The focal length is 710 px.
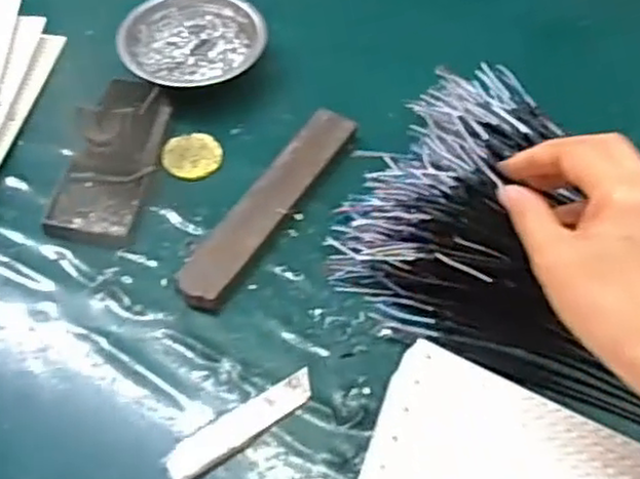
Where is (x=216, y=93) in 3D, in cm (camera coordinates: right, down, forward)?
(-9.3, -13.2, 63.1)

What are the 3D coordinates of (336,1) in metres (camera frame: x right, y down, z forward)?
(0.016, -0.238, 0.708)

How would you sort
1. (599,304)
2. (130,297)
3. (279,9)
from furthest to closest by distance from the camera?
1. (279,9)
2. (130,297)
3. (599,304)

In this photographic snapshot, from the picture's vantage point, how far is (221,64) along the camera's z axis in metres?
0.634

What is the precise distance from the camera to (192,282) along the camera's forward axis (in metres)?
0.497

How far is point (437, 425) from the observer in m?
0.432

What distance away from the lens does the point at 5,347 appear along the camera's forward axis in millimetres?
462

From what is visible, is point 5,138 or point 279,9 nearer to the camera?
point 5,138

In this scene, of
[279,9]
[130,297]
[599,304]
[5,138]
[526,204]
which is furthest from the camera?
[279,9]

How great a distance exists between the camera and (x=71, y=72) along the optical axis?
2.096 feet

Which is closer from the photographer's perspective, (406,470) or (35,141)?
(406,470)

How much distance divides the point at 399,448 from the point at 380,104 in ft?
1.017

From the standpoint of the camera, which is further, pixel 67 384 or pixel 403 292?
pixel 403 292

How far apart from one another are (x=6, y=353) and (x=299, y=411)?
195 millimetres

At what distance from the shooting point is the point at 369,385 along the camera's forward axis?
1.584ft

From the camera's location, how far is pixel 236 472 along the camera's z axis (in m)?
0.443

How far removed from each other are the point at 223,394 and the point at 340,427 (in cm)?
7.3

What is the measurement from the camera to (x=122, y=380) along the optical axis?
18.29 inches

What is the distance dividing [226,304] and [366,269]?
0.322ft

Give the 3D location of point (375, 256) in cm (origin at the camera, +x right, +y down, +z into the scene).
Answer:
(3.4, 1.0, 51.1)

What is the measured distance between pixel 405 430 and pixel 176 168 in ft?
0.845

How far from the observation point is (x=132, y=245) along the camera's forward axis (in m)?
0.521

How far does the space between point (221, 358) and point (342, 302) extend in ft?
0.304
